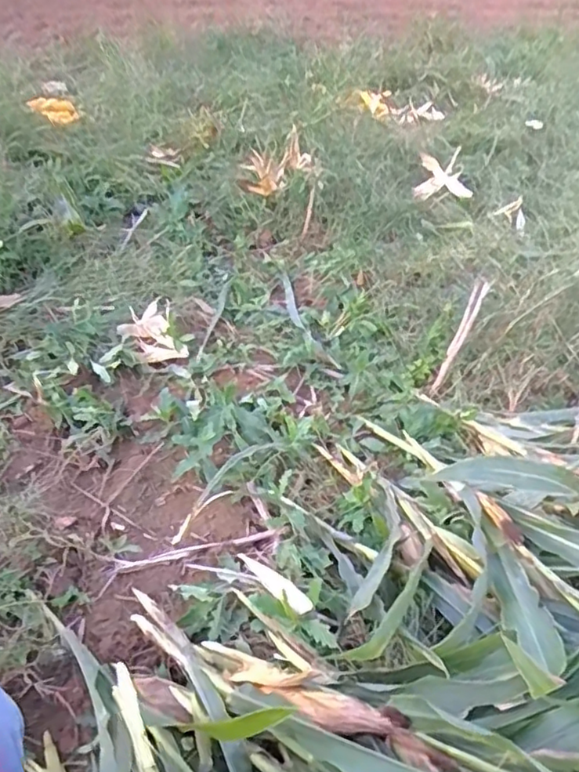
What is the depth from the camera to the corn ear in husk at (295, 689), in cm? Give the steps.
Edges: (202, 642), (387, 735)
Real size across the view ~ 29.5 cm
Apparent size = sqrt((387 - 202)**2 + (735 - 642)**2) = 207 px
Focal length ~ 590 px
Distance from the camera = focal length * real size / apparent size = 590 * 29.5 / 207 = 84.1 cm
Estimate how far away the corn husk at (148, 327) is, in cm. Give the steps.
Edges: (156, 299), (181, 359)
Real size across the view ~ 18.4 cm
Apparent size = sqrt((181 - 156)**2 + (359 - 299)**2) = 65 px
Distance from the camera = focal length * real size / apparent size = 590 * 18.4 / 65 = 167.0 cm
